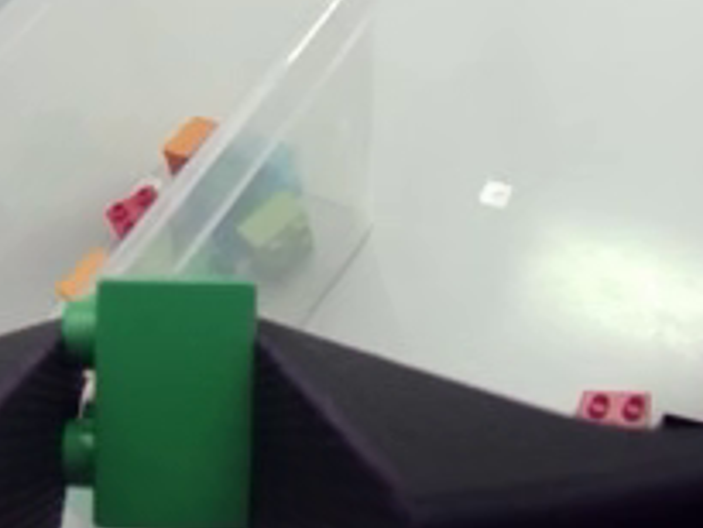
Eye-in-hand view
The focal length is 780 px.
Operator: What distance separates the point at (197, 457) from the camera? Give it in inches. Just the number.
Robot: 3.3
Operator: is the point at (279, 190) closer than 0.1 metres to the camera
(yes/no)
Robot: No.
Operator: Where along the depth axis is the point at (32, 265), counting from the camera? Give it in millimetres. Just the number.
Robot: 386
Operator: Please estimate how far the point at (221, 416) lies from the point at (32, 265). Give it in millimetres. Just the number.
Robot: 338
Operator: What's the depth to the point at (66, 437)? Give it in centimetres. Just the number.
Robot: 8.4
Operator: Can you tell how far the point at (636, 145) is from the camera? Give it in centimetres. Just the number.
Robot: 42.6
